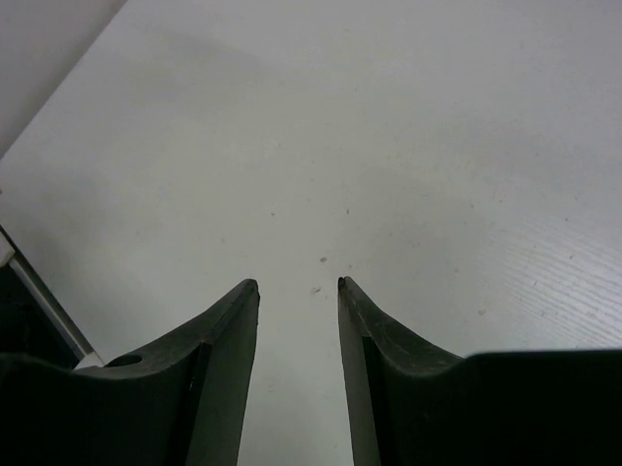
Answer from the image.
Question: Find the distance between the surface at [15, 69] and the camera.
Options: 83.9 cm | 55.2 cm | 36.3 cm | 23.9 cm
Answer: 55.2 cm

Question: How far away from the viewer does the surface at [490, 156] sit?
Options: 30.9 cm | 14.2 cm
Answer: 30.9 cm

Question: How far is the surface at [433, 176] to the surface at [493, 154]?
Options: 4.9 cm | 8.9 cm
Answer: 4.9 cm

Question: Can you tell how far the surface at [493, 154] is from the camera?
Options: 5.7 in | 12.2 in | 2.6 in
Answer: 12.2 in

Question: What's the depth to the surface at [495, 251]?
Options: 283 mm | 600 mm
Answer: 283 mm

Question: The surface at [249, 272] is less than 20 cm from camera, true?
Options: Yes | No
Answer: No

